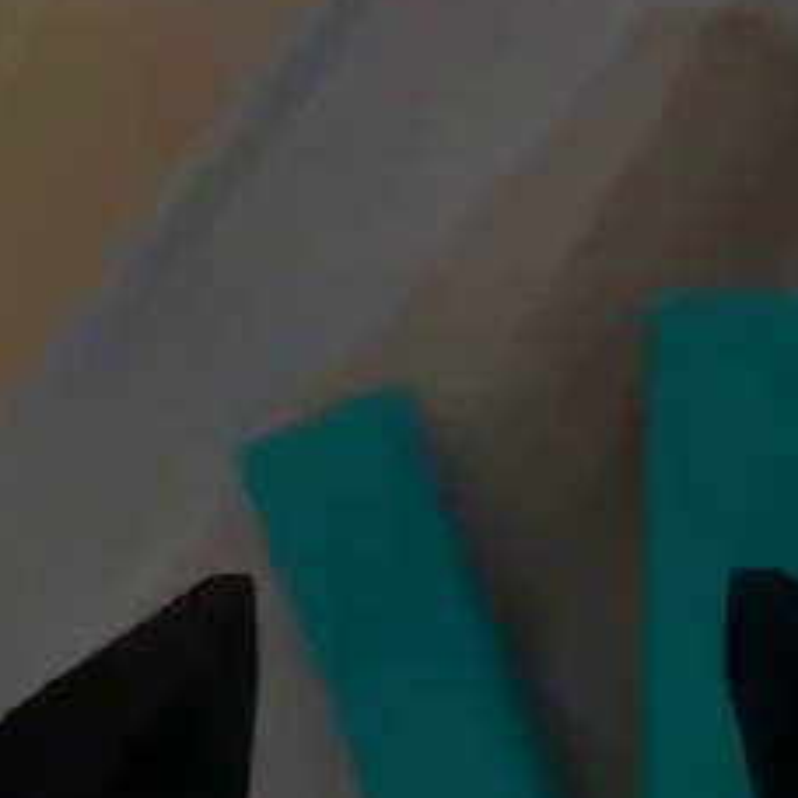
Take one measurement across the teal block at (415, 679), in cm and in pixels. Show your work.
Real size ≈ 2.5 cm
Edge pixels: (334, 710), (502, 648)
Size in pixels = sqrt((502 - 334)^2 + (710 - 648)^2) = 179 px
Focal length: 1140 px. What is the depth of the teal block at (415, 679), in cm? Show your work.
Distance from the camera = focal length * real size / size in pixels = 1140 * 2.5 / 179 = 15.9 cm
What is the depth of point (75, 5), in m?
0.18
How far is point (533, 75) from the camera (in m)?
0.16
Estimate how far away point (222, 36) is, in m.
0.17
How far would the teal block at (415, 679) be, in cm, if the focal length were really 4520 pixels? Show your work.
Distance from the camera = focal length * real size / size in pixels = 4520 * 2.5 / 179 = 63.1 cm
